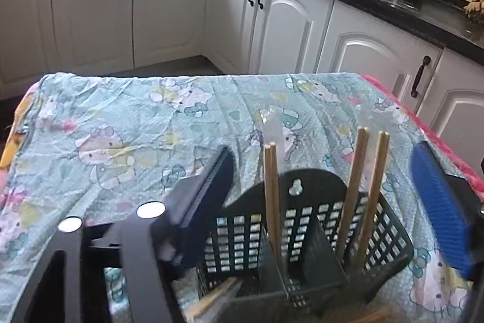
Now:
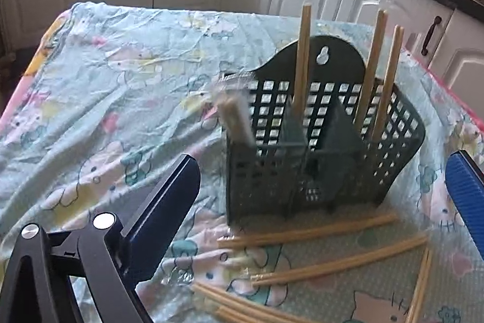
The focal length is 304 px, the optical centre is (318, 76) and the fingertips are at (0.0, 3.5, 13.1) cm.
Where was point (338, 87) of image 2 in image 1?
[316, 209]
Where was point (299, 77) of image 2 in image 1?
[270, 215]
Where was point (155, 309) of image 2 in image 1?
out of view
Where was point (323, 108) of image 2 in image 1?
[303, 227]
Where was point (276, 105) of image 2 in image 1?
[251, 233]
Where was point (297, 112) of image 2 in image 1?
[272, 249]
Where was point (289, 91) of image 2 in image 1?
[262, 223]
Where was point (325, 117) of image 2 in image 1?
[305, 236]
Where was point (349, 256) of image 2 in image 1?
out of view
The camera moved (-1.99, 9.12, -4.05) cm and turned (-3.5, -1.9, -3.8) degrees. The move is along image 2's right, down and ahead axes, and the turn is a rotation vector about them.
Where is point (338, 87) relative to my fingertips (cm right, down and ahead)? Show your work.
Same point in image 1: (316, 209)
Lens distortion: too large to triangulate
Depth ≈ 29.7 cm
Right of the camera = (x - centre x) · depth / focal length = (338 - 318) · 29.7 / 304 = 2.0 cm
Down from the camera = (y - centre y) · depth / focal length = (87 - 76) · 29.7 / 304 = 1.1 cm
From the fingertips = (right, down, depth) - fingertips = (2.0, 1.1, 29.7) - (0.0, 3.5, 13.1) = (2.0, -2.4, 16.6) cm
Between the fingers? no
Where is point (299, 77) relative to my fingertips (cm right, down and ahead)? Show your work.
Same point in image 1: (270, 215)
Lens distortion: too large to triangulate
Depth ≈ 26.1 cm
Right of the camera = (x - centre x) · depth / focal length = (299 - 318) · 26.1 / 304 = -1.6 cm
Down from the camera = (y - centre y) · depth / focal length = (77 - 76) · 26.1 / 304 = 0.1 cm
From the fingertips = (right, down, depth) - fingertips = (-1.6, 0.1, 26.1) - (0.0, 3.5, 13.1) = (-1.6, -3.4, 13.0) cm
Between the fingers? no
